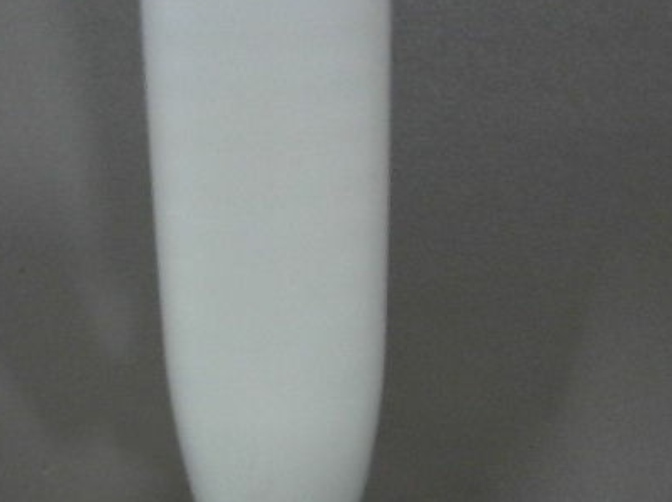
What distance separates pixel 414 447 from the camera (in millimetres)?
196

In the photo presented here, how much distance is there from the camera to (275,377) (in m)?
0.138

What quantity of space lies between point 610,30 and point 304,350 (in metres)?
0.103

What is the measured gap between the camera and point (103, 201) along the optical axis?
18.3 cm

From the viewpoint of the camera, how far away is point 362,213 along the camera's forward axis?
0.141m

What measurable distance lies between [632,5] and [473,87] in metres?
0.038

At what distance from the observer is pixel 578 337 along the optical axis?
192mm

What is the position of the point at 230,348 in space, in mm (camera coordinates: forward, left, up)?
(138, 19, -18)

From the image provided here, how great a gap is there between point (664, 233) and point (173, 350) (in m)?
0.118

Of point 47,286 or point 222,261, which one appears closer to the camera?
point 222,261

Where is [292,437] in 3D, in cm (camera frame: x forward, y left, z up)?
(14.1, 0.8, -3.4)

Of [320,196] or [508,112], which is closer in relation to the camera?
[320,196]

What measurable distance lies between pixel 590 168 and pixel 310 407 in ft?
0.298

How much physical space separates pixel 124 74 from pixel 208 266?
0.066m

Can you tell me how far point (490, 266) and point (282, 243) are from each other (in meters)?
0.071

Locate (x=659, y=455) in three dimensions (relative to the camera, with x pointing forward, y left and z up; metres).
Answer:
(0.198, -0.080, -0.051)

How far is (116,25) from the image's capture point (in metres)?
0.176

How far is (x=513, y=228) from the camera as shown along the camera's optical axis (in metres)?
0.187

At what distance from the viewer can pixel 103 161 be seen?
0.595 ft

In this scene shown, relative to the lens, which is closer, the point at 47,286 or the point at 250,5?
the point at 250,5

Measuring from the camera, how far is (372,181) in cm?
14.2
